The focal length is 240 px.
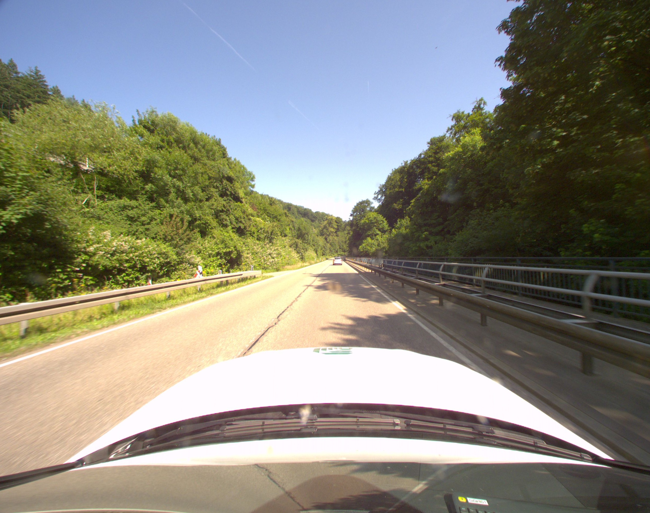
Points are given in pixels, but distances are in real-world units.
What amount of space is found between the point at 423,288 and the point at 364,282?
12.8ft

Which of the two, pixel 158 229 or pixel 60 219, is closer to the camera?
pixel 60 219

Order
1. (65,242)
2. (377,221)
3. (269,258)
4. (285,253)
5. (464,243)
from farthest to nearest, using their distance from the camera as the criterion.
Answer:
(377,221), (285,253), (269,258), (464,243), (65,242)

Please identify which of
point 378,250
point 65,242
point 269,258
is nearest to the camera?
point 65,242

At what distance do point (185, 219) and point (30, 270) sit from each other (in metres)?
9.85

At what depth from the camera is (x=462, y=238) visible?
74.3 feet

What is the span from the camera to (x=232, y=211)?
1086 inches

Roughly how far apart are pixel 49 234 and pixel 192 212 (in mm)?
10318

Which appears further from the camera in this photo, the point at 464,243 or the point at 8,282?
the point at 464,243

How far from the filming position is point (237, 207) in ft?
93.2

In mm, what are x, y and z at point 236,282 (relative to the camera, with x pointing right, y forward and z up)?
(-5318, 13855, -1531)

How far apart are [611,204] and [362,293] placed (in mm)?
9430

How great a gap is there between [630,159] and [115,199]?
28259 millimetres

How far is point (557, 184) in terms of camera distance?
12.2 meters

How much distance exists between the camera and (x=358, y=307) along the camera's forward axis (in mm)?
6235

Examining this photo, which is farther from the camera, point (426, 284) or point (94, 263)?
point (94, 263)

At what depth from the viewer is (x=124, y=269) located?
1319 centimetres

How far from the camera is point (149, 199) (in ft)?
65.8

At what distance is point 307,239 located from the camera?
4615 centimetres

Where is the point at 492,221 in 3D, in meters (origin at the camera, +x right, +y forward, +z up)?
(11.78, 17.56, 2.42)

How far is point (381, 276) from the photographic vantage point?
14922mm

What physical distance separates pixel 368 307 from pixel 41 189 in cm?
1182

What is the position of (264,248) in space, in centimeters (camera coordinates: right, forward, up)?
(-833, 3110, 82)
